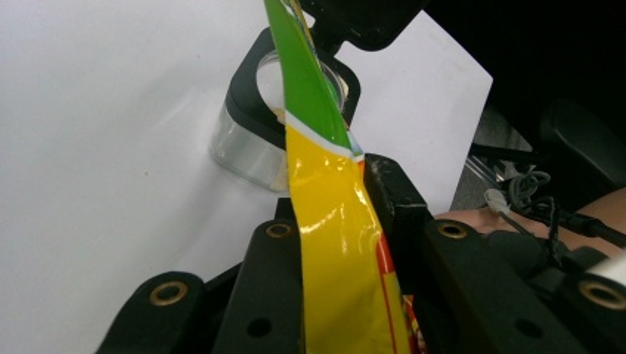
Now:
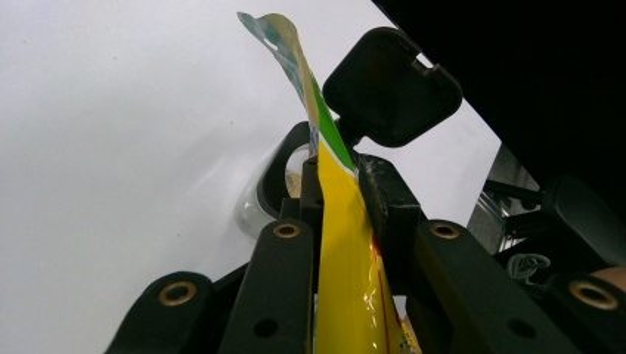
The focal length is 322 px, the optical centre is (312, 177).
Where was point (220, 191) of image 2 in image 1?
[191, 126]
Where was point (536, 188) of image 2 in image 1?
[529, 148]
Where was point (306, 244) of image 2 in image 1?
on the gripper
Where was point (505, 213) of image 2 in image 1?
[500, 178]
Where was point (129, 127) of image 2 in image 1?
[79, 59]
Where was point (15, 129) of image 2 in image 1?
out of view
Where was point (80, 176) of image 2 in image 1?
[23, 110]
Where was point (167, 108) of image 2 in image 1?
[123, 40]
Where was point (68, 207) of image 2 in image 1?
[11, 144]
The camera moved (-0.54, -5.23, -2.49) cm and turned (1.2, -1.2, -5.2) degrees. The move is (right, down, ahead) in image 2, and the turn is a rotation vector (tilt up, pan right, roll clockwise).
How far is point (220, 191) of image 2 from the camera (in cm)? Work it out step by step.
Match in image 1: (191, 126)
Lens distortion: small
Corrected for the turn = (191, 126) rotated by (-1.2, 1.2, 5.2) degrees = (204, 123)
Disparity in y = 123 - 191 = -68 px
Pixels from centre = 123 - 177 = -54 px
Depth = (focal length * move down - pixels from centre * move ahead) / disparity = (322 * (-5.23) - (-54) * (-2.49)) / (-68) = (-1684.06 - 134.46) / (-68) = -1818.52 / (-68) = 26.7 cm
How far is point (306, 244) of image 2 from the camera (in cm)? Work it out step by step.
Match in image 1: it moves with the camera, so can't triangulate
Depth ~ 7.1 cm
